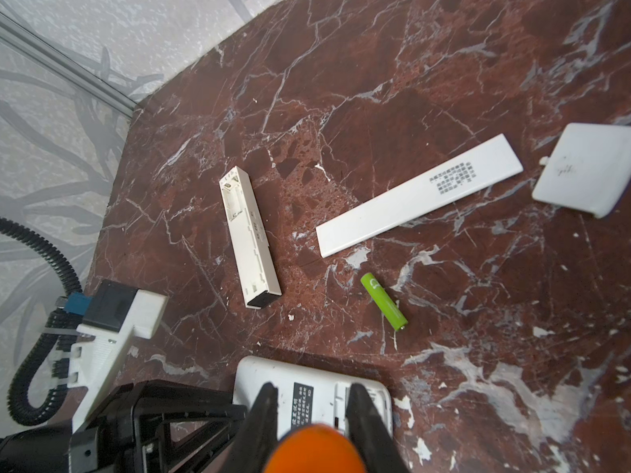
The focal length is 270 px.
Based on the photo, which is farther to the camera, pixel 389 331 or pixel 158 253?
pixel 158 253

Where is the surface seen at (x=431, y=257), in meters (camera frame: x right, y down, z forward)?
(0.082, 0.014, 0.194)

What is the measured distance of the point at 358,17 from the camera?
0.299m

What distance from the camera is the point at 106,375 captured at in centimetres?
17.7

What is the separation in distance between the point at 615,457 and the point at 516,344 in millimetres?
54

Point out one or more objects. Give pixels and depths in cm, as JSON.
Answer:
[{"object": "orange-handled screwdriver", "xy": [313, 453], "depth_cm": 6.2}]

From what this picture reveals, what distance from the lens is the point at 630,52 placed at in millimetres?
165

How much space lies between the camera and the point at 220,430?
21.6cm

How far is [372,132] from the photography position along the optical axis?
9.81 inches

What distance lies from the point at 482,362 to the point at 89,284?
61.0cm

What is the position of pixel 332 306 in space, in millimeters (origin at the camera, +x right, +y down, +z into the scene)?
(13, 55, 224)

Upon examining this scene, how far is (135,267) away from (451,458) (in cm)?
44.7

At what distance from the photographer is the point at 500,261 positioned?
17.2 cm

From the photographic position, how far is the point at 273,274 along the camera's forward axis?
0.827 ft

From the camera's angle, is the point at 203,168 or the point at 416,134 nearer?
the point at 416,134

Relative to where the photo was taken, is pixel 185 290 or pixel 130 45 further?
pixel 130 45

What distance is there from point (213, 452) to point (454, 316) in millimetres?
196

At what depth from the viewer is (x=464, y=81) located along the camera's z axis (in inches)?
8.50
